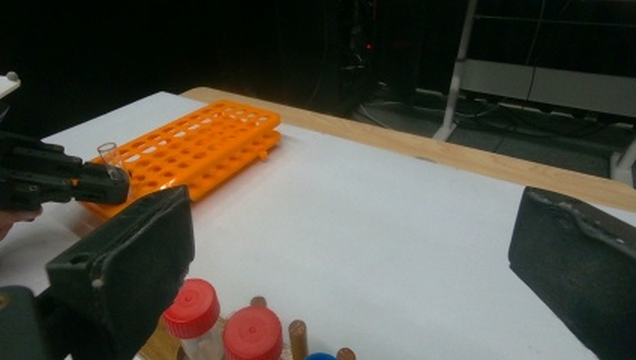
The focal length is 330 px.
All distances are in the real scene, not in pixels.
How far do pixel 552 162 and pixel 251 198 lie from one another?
1.621 meters

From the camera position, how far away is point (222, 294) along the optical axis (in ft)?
0.912

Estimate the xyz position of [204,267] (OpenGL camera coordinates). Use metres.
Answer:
(-0.105, -0.082, -0.303)

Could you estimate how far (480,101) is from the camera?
201.8 cm

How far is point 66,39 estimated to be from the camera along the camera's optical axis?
3.367ft

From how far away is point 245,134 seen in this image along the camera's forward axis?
0.414 meters

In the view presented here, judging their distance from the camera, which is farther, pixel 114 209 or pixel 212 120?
pixel 212 120

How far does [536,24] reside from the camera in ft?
5.040

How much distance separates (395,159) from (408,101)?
1413mm

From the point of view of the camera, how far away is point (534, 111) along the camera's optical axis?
1903 millimetres

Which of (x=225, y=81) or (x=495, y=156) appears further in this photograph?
(x=225, y=81)

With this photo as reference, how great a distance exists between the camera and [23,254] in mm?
325

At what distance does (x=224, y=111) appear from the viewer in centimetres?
47.3

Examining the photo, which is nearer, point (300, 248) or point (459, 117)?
point (300, 248)

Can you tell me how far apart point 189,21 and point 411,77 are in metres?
1.103

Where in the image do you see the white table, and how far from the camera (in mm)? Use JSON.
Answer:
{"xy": [390, 225], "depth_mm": 337}

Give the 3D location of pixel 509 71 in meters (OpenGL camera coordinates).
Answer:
(0.874, 0.493, -1.475)

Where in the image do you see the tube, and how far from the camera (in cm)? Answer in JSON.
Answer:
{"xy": [108, 155], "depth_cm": 29.0}

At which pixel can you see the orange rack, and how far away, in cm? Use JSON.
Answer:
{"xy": [203, 146], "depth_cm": 39.2}

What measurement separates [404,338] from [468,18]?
1539mm
